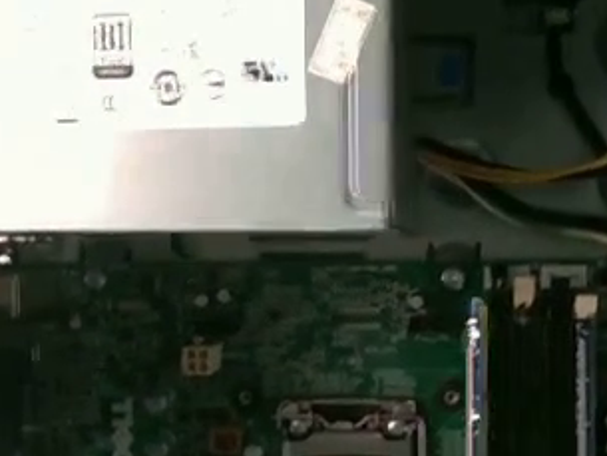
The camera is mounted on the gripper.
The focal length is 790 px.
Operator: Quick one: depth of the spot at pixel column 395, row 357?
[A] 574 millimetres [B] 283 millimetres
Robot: [B]
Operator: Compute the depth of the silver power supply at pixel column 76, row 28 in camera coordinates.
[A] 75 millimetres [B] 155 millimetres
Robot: [B]
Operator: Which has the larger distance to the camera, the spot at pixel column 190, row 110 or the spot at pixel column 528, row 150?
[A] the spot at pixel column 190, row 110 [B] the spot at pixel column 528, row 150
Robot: [B]
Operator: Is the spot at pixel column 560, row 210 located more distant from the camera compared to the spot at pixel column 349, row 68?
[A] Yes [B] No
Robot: [A]
